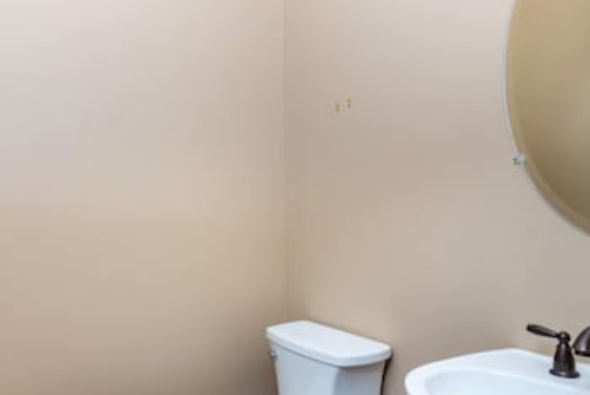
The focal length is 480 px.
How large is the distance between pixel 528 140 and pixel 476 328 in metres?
0.43

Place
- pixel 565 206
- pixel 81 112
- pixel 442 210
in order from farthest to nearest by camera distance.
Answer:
pixel 81 112, pixel 442 210, pixel 565 206

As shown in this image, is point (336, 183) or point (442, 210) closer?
point (442, 210)

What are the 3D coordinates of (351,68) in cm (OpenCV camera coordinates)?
(17, -40, 157)

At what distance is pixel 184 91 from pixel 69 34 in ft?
1.30

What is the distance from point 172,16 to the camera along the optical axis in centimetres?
167

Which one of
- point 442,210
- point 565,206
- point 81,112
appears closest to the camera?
point 565,206

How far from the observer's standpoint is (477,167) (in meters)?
1.19

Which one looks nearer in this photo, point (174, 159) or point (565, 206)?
point (565, 206)

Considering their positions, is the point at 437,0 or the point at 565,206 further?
the point at 437,0

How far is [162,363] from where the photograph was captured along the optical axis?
5.15 feet

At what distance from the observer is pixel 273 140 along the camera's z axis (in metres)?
1.86

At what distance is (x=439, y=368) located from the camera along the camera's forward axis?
947 mm

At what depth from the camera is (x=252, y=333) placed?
1755 mm

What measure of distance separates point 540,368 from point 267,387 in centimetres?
108

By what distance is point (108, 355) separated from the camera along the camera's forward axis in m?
1.48

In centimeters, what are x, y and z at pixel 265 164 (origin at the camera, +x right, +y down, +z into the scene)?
(-12, -12, 184)

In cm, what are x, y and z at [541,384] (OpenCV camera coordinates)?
(44, 34, 89)

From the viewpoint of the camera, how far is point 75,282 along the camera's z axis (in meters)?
1.43

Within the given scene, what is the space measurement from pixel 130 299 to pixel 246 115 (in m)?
0.78

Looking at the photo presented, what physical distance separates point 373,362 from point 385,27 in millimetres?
938

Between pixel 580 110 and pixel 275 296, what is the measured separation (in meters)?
1.14

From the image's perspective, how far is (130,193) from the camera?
1.55 metres
